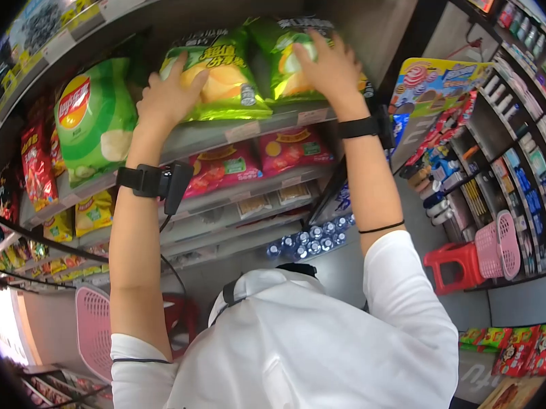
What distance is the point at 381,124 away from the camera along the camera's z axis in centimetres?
25.7

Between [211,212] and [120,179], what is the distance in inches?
21.70

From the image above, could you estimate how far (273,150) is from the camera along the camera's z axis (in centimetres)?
51.6

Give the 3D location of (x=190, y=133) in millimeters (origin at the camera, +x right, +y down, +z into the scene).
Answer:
(-138, -117, 317)

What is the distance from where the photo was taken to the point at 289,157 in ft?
1.72

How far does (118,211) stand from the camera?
192 mm

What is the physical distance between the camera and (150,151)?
8.15 inches

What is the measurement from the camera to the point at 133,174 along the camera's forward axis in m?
0.20

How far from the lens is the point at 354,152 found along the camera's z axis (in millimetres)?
271

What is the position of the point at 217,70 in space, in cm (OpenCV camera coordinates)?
(-8.5, -20.0, 26.1)

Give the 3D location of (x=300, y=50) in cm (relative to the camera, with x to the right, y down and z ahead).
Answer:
(3.9, -23.4, 25.3)

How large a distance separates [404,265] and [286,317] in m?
0.15

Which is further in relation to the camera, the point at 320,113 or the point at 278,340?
the point at 320,113

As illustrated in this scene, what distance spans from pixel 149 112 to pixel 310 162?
16.63 inches

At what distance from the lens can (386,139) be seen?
0.27 metres

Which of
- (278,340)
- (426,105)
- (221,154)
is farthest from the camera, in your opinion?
(221,154)

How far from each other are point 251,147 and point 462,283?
1.59m

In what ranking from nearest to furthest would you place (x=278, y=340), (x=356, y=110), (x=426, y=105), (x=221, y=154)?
(x=278, y=340), (x=356, y=110), (x=426, y=105), (x=221, y=154)

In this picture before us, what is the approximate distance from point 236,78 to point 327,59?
0.14 meters

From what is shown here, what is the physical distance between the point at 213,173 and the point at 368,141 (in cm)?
35.7

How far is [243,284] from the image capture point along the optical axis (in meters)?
0.41

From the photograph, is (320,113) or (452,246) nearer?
(320,113)
